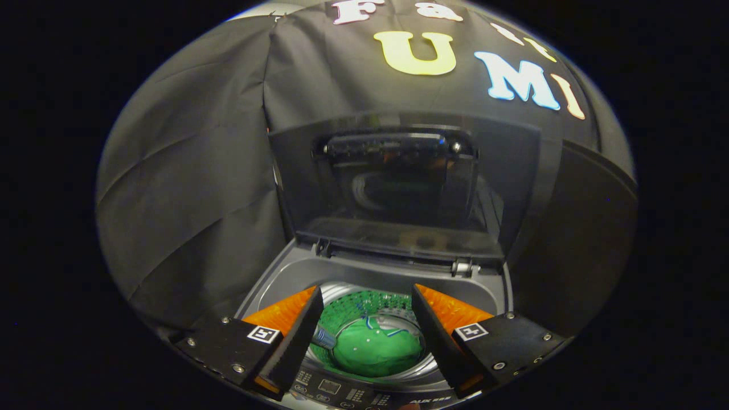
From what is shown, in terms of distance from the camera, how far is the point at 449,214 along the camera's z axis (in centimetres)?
23.8

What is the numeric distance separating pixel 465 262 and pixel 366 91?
690 millimetres

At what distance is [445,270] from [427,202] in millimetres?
121

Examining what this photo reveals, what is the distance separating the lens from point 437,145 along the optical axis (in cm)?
18.7

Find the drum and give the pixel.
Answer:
(370,319)

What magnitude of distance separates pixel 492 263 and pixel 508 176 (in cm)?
15.4

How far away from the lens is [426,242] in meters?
0.273

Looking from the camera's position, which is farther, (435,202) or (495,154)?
(435,202)

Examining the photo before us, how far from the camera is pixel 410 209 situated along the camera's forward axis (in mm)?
253

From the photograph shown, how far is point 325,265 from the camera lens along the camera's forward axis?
30.5 centimetres

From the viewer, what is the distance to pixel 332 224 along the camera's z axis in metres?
0.310

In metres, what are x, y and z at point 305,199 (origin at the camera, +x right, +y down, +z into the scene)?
(-0.105, -0.025, 0.291)

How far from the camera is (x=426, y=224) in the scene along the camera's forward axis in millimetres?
259

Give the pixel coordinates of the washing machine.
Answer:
(285, 274)

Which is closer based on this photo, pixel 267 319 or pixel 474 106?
pixel 267 319

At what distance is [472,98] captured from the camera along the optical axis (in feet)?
1.628

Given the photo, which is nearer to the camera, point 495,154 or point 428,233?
point 495,154

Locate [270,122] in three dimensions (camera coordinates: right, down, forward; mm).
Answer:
(-385, -400, 570)

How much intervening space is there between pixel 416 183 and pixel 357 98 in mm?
569
